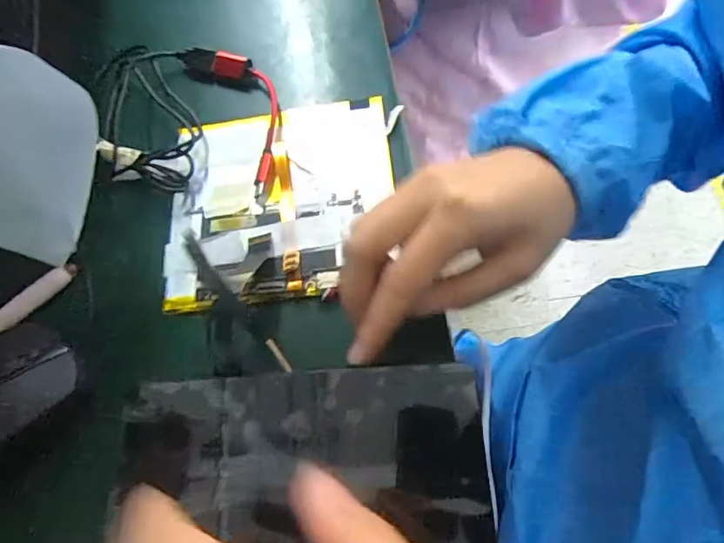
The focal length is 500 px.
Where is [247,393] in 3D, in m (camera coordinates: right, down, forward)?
(-0.049, 0.052, 0.216)

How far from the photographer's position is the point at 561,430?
321 millimetres

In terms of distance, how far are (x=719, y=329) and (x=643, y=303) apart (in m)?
0.127

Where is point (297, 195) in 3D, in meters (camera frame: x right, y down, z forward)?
(-0.037, -0.043, 0.284)

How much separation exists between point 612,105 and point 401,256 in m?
0.128

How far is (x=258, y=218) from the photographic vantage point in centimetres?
28.3

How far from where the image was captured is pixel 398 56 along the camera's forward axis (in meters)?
0.600

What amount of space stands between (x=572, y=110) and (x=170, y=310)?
0.224m

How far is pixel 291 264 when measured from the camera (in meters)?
0.262

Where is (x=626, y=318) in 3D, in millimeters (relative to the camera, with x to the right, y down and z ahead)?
(183, 32, 348)

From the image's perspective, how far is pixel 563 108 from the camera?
0.235m

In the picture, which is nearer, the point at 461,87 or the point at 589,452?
the point at 589,452

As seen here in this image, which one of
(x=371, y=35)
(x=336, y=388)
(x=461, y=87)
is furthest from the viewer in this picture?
(x=461, y=87)

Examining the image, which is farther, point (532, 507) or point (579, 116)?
point (532, 507)

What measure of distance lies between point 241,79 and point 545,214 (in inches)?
8.73

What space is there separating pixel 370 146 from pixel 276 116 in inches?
2.51

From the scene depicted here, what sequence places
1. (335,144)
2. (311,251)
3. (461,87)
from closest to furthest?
(311,251) → (335,144) → (461,87)

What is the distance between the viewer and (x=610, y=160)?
22.3cm

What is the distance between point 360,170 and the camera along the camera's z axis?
289 mm

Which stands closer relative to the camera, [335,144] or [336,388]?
[336,388]

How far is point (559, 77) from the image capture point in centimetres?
24.4

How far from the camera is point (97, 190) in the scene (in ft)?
0.986
